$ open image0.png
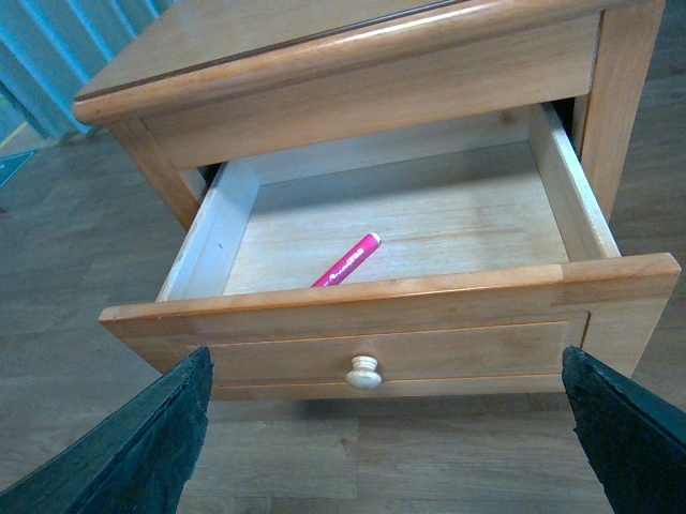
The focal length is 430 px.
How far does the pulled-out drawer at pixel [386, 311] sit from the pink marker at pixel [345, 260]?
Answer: 15.9 cm
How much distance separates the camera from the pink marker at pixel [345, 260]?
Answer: 41.7 cm
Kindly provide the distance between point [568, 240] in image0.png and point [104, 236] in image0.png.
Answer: 116.0 cm
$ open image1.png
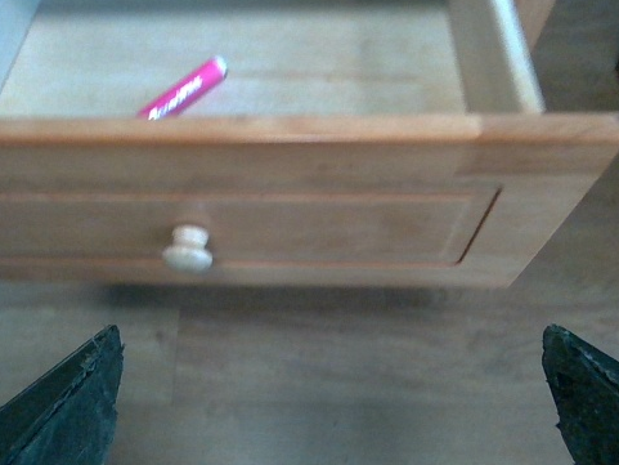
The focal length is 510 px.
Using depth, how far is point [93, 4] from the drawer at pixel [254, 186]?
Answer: 28.6 cm
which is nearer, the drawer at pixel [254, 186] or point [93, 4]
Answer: The drawer at pixel [254, 186]
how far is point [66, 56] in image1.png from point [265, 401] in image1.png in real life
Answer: 38.2 cm
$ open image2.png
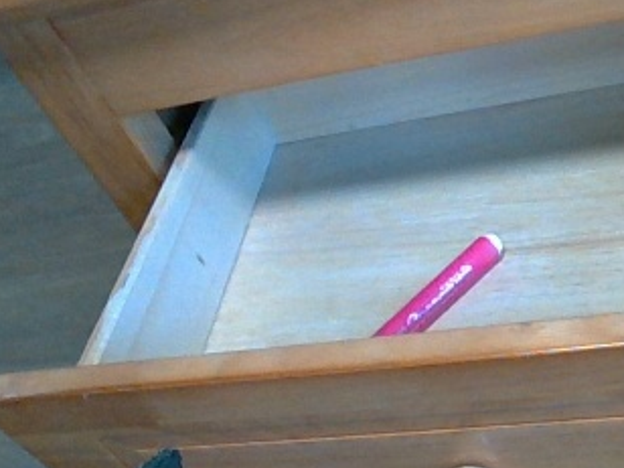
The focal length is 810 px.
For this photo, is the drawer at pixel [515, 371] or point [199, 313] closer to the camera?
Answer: The drawer at pixel [515, 371]
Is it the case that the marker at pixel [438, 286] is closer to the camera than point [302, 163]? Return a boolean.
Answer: True
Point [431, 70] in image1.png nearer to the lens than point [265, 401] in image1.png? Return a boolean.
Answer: True
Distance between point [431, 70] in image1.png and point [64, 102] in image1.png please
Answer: 26.1 cm
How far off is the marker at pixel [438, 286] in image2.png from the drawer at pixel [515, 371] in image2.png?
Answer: 16.2 cm
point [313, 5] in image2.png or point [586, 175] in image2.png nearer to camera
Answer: Point [313, 5] in image2.png
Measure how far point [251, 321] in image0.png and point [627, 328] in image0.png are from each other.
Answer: 23.5 cm
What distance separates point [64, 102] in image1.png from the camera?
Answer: 35.2 cm
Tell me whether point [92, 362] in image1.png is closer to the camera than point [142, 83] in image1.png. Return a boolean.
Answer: True
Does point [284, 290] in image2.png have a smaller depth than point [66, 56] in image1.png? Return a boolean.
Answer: False
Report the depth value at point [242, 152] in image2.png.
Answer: 52.1 cm
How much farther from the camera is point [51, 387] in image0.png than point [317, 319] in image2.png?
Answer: 40.9 cm
